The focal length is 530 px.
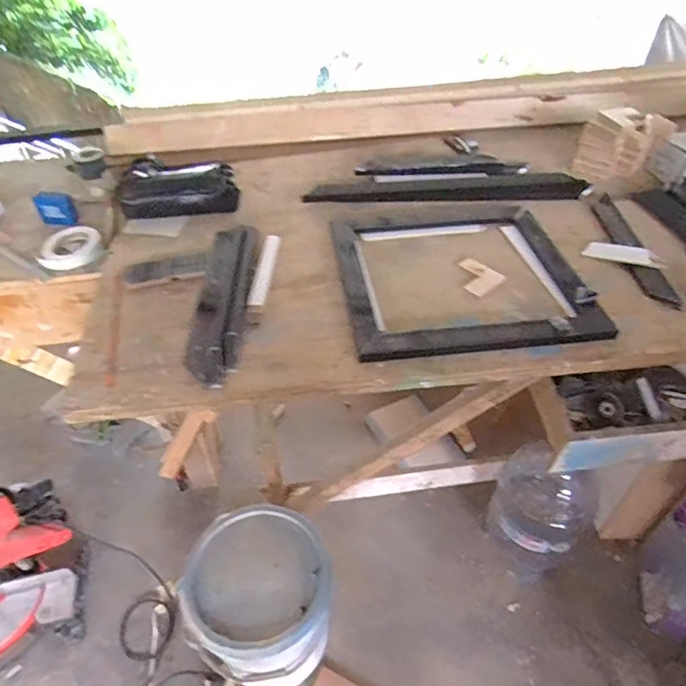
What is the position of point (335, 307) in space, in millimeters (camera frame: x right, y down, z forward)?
(-12, -62, 926)

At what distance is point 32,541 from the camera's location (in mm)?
1205

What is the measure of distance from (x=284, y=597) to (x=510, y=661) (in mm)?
599

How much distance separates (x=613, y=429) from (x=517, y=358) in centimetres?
27.9

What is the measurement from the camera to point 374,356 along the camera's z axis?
2.819 ft

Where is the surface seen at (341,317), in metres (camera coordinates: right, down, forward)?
(-0.002, -0.044, 0.911)

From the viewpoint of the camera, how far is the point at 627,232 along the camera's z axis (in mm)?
1133

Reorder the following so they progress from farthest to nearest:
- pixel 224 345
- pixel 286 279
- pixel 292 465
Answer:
pixel 292 465, pixel 286 279, pixel 224 345

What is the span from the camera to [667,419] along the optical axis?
39.43 inches

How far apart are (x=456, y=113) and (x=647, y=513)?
4.278ft

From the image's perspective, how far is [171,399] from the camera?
2.654 feet

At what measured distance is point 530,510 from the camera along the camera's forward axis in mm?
1210

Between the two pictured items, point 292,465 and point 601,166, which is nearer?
point 601,166

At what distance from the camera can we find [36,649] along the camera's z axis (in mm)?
1266

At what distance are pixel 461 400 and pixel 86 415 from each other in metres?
0.693

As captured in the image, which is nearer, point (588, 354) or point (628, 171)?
point (588, 354)

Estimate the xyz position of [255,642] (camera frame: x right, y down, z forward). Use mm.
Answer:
(-168, 578, 1022)

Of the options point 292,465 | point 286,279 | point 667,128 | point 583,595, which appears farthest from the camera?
point 292,465

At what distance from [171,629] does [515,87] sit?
1.681 m

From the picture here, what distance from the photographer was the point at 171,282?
1.002 metres

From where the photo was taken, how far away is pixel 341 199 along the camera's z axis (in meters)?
1.248

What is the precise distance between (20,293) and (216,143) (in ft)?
2.120

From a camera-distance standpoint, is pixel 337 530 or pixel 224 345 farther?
pixel 337 530
